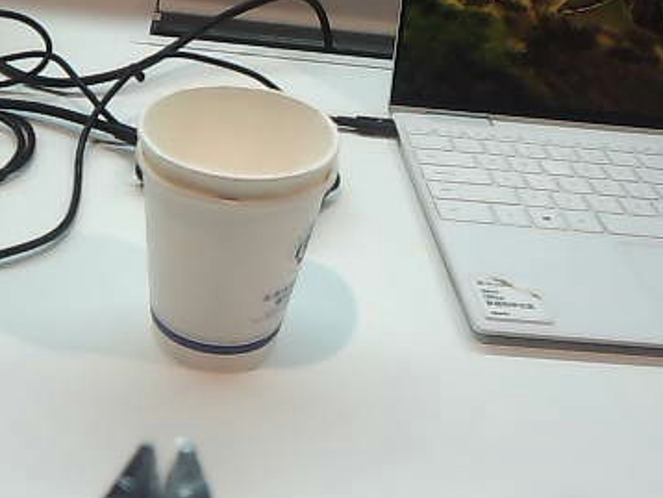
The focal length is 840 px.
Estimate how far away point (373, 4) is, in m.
0.692
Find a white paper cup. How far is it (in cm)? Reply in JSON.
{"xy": [234, 223], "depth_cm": 28.5}
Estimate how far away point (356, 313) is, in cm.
36.9
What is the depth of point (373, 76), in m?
0.601
